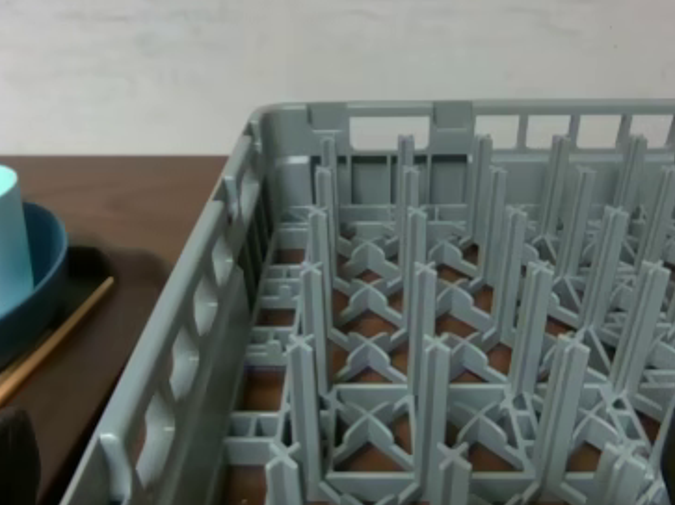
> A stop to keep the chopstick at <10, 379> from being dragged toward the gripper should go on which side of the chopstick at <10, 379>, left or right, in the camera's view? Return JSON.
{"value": "right"}
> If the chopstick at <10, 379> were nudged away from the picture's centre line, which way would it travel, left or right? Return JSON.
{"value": "left"}
